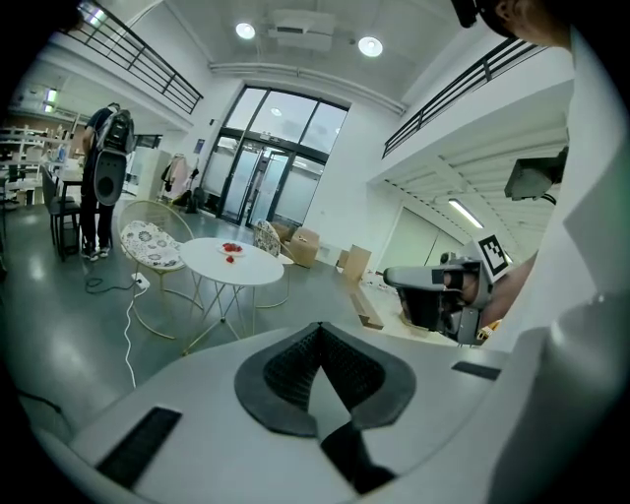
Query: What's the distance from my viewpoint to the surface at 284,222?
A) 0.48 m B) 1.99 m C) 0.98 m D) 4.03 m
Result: D
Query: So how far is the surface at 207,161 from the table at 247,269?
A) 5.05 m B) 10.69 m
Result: A
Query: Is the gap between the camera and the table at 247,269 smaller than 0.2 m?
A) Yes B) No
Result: B
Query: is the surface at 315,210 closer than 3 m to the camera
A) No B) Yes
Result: A
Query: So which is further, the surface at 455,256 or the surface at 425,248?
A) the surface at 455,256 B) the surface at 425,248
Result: B
